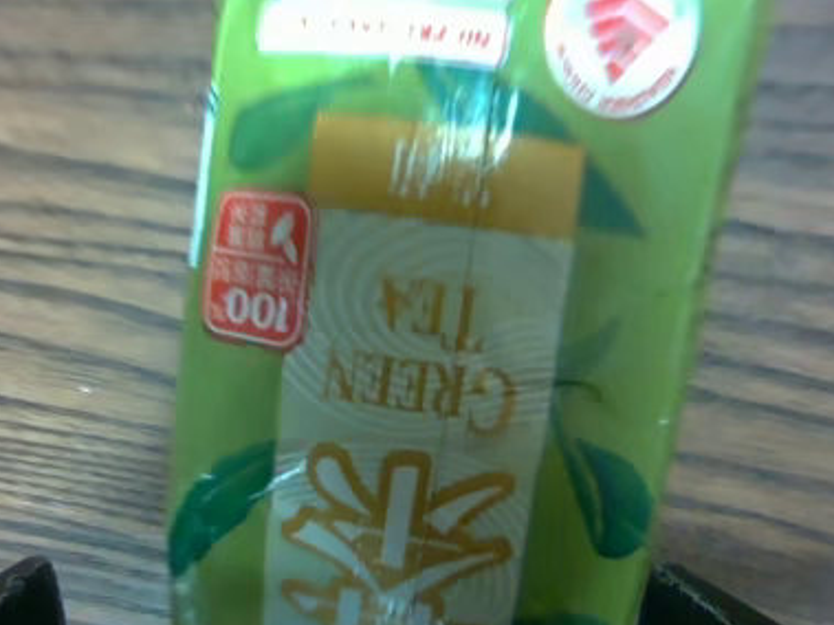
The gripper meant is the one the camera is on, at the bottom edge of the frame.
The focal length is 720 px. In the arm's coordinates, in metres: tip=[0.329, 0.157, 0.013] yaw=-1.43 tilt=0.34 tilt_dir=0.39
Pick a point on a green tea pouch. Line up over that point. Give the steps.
Green tea pouch: pixel (480, 95)
Going straight down, the gripper lands at: (344, 600)
Gap right in the picture ~ 0.015 m
Gap up in the picture ~ 0.061 m
Picture right, in the arm's axes = (cos(yaw), sin(yaw)) = (cos(-1.43), sin(-1.43)) = (0.140, -0.990)
Picture up, in the arm's axes = (-sin(yaw), cos(yaw)) = (0.990, 0.140)
Move = gap right * picture right + gap up * picture up = 0.015 * (0.140, -0.990) + 0.061 * (0.990, 0.140) = (0.062, -0.006) m
Target = tip + move = (0.329, 0.157) + (0.062, -0.006) = (0.391, 0.151) m
Length of the move = sqrt(0.062**2 + (-0.006)**2) = 0.062 m
Lined up already (within 0.02 m)? 0.062 >= 0.02, so no
